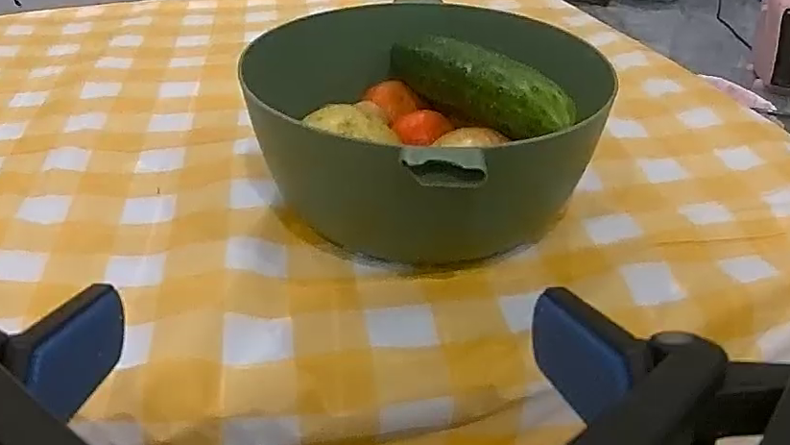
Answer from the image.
Operator: Is the green bowl @ (418, 207) narrow enough for the fingers, given they open to 0.08 metres? Write 1 for yes and 0 for no.
Robot: 0
Operator: Toward the green bowl @ (418, 207) in the image: is the cucumber @ (492, 89) moved up or down?
Robot: Down.
